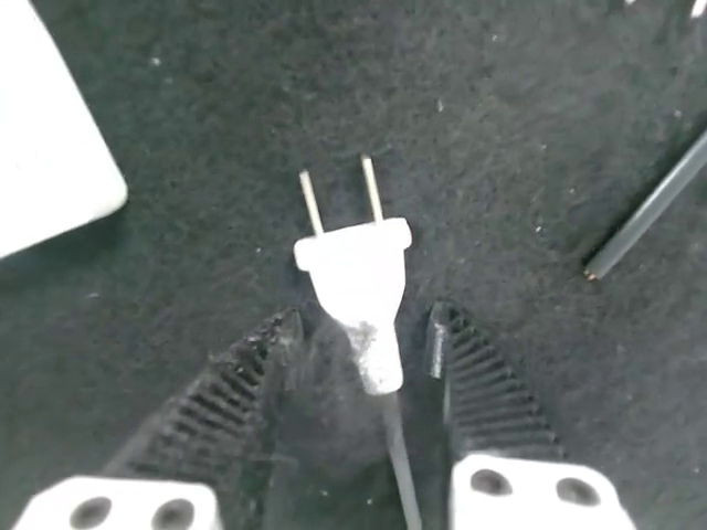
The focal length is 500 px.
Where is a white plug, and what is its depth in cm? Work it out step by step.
Pixel: (354, 277)
Endpoints: (307, 272), (404, 278)
Size in pixels = √((404 - 307)² + (278 - 272)²) = 97 px
True size ≈ 2.2 cm
Distance from the camera = focal length · true size / size in pixels = 500 · 2.2 / 97 = 11.3 cm
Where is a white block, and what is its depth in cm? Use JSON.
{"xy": [44, 145], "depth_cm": 9.7}
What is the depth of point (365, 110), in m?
0.104
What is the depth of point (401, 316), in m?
0.119
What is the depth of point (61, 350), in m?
0.113
